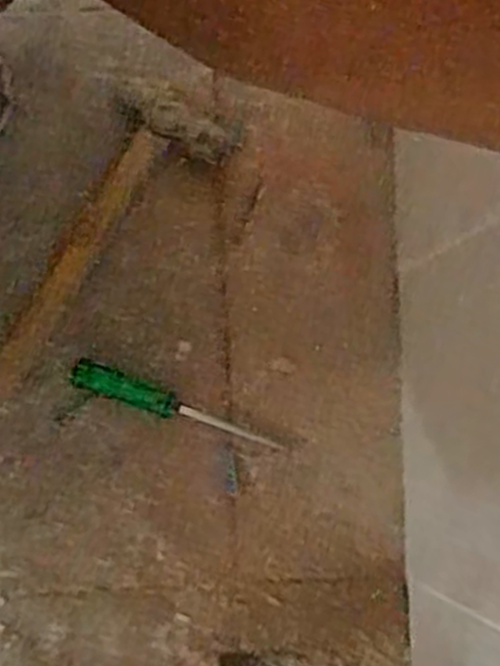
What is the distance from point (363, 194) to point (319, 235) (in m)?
0.053

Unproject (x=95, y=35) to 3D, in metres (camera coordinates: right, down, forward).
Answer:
(-0.137, -0.266, 0.781)

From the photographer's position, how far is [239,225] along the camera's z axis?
79.9 cm

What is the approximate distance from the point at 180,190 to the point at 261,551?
31.2 cm

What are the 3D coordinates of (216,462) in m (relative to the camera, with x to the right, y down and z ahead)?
(-0.029, 0.106, 0.770)

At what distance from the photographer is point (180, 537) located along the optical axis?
0.766 meters

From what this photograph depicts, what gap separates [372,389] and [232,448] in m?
0.131

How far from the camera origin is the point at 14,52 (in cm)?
77.0

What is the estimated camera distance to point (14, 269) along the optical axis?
2.505ft

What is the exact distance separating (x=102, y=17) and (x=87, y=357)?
0.996 feet

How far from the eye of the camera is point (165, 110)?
788 mm

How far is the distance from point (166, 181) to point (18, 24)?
0.638ft

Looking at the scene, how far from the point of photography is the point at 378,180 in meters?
0.804

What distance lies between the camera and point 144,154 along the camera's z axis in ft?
2.589

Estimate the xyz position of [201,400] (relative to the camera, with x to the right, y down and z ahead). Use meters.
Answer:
(-0.041, 0.056, 0.768)

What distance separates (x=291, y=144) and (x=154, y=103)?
0.417 ft

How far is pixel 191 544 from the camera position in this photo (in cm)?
76.7

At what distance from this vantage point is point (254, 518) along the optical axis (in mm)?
775
